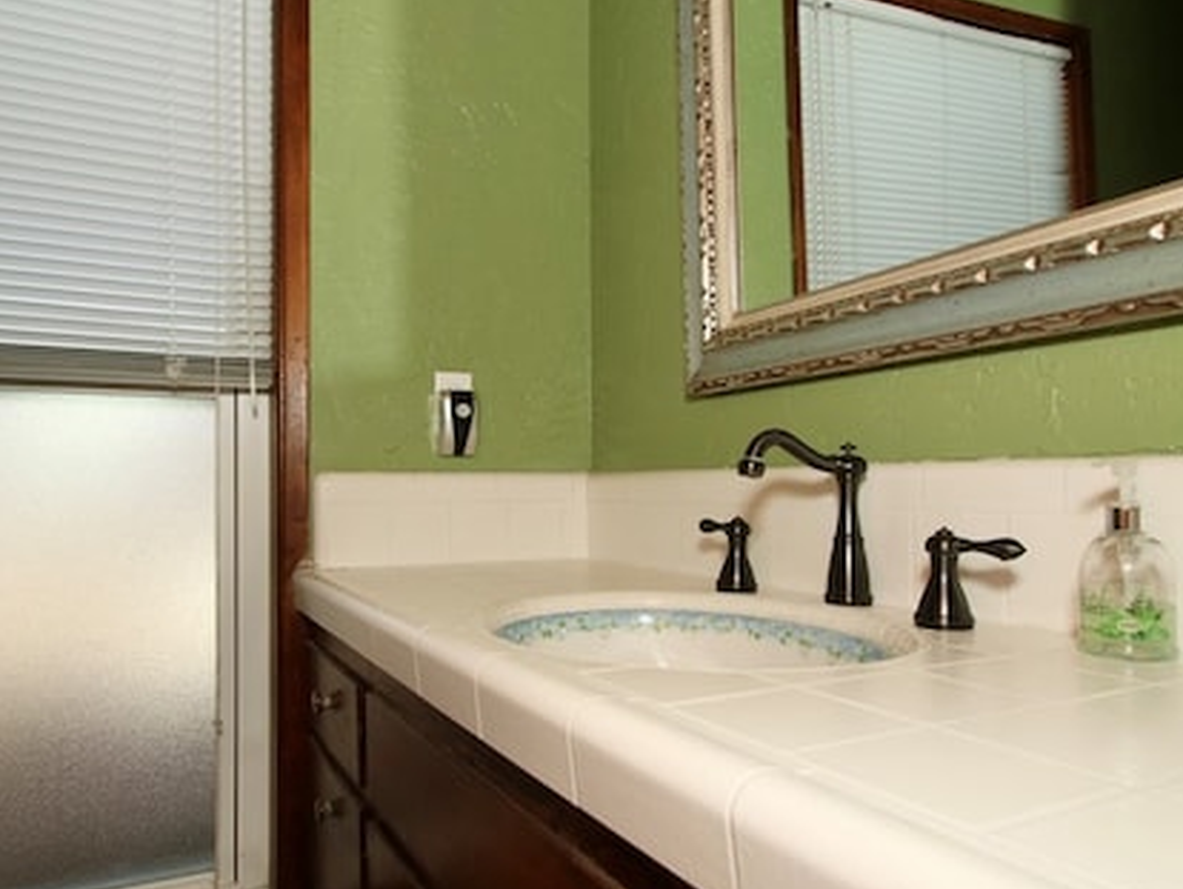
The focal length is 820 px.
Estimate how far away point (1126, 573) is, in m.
0.62
